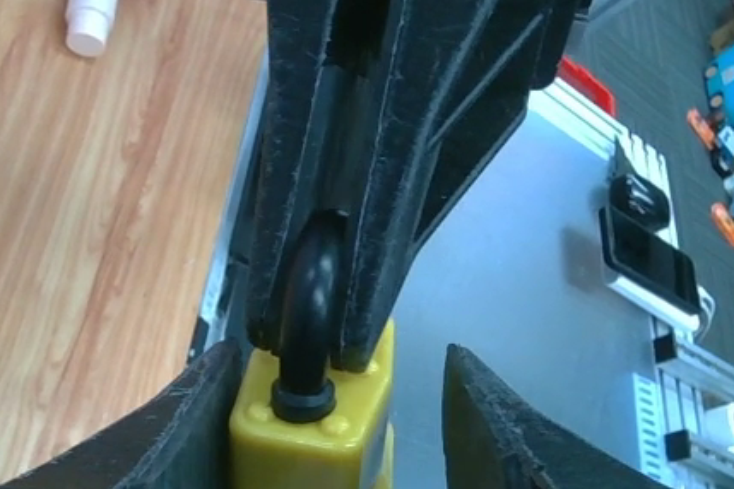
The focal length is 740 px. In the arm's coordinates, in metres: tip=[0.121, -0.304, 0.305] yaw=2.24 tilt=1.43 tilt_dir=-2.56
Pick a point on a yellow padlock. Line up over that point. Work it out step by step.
Yellow padlock: pixel (307, 465)
Spot straight below the gripper: (341, 353)
Error right in the picture ≈ -0.016 m
Error up in the picture ≈ -0.028 m
Picture right, in the arm's axes = (cos(yaw), sin(yaw)) = (cos(2.24), sin(2.24)) = (-0.620, 0.784)
Picture up, in the arm's axes = (-sin(yaw), cos(yaw)) = (-0.784, -0.620)
Move = error right × picture right + error up × picture up = -0.016 × (-0.620, 0.784) + (-0.028) × (-0.784, -0.620) = (0.032, 0.005) m
New position = tip + move = (0.121, -0.304) + (0.032, 0.005) = (0.153, -0.299) m
Distance to move = √(0.032² + 0.005²) = 0.032 m
Lined up already (within 0.02 m)? 0.032 ≥ 0.02, so no
